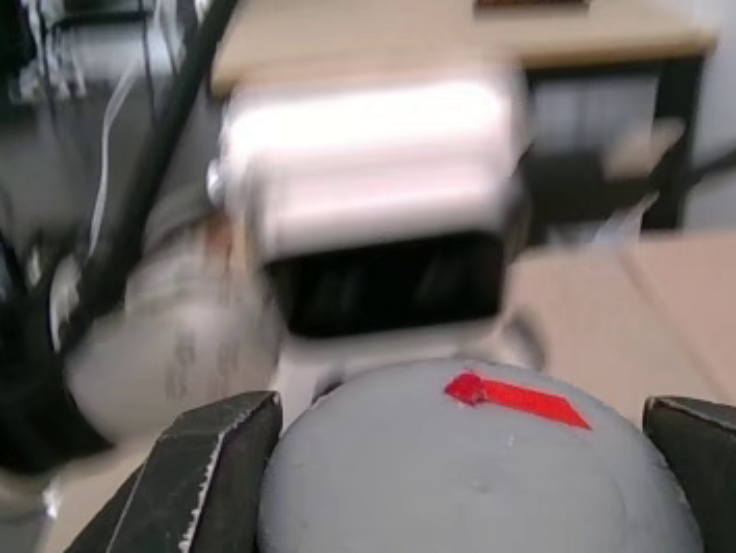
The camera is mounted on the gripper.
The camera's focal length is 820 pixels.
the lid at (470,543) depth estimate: 8.1 centimetres
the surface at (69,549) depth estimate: 6.6 centimetres
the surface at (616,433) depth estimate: 9.5 centimetres
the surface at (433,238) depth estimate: 13.5 centimetres
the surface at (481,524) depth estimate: 8.3 centimetres
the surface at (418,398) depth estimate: 10.3 centimetres
